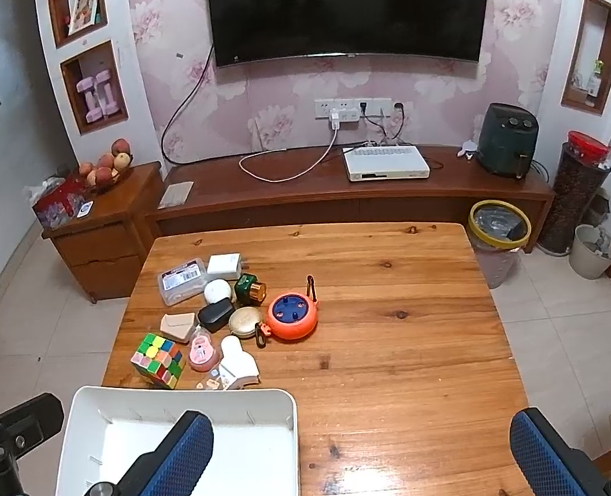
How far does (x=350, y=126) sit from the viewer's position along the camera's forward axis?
5.062 ft

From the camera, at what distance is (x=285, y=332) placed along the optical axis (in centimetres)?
49.6

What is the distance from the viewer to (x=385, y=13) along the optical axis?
3.749 ft

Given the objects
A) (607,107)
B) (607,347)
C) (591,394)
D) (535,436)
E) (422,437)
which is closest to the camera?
(535,436)

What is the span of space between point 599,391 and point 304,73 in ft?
5.711

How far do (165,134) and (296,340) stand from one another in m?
1.402

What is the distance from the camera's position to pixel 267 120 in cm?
152.9

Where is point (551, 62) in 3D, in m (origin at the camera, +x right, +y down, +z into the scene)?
(1.029, -0.905, 1.165)

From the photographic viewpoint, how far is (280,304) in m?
0.522

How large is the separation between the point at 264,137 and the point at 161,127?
0.495 meters

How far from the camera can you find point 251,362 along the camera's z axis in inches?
18.49

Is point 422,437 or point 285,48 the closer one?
point 422,437

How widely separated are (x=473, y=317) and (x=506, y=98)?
1.378 m

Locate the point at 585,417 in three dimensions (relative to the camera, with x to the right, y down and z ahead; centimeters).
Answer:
(98.4, 57.0, 86.2)

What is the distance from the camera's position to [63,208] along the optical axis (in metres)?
1.197

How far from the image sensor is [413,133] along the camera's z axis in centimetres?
155.9

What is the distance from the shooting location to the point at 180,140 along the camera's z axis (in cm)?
157.4

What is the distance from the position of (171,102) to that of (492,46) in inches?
55.36

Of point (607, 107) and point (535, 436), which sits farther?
point (607, 107)

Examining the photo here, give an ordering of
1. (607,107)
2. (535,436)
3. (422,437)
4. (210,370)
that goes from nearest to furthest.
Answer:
(535,436)
(422,437)
(210,370)
(607,107)

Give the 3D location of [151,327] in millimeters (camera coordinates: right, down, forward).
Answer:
(-266, 124, 559)

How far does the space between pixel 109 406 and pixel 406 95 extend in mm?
1529
